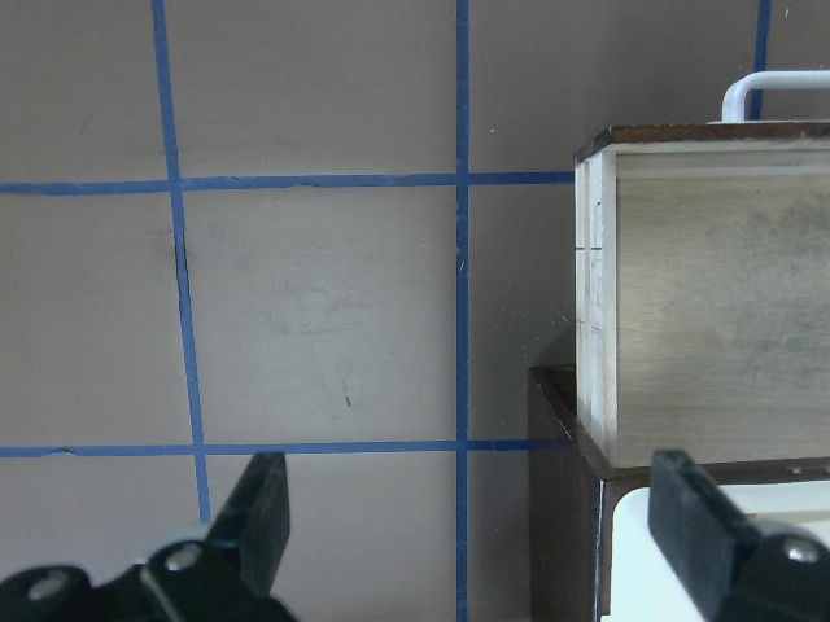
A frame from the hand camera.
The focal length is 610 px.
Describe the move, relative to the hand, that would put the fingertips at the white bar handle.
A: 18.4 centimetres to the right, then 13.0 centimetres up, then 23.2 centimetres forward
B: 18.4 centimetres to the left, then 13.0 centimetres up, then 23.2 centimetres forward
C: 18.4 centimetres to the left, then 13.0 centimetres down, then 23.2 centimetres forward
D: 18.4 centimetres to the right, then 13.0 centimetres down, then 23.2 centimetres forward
A
